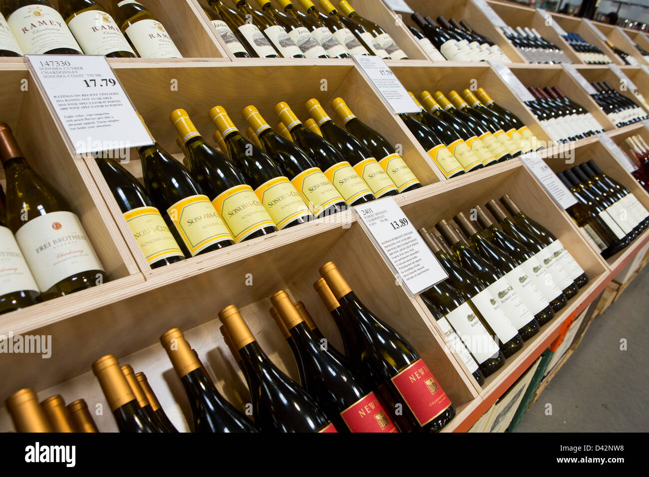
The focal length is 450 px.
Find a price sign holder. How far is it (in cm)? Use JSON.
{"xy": [88, 103], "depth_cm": 55.1}
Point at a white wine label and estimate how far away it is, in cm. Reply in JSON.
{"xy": [56, 248], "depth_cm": 49.8}
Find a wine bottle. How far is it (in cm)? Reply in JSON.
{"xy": [393, 361], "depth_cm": 70.4}
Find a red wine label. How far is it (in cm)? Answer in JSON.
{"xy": [421, 392], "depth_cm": 64.2}
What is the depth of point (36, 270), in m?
0.50
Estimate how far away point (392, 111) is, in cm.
88.3
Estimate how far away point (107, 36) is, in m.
0.63
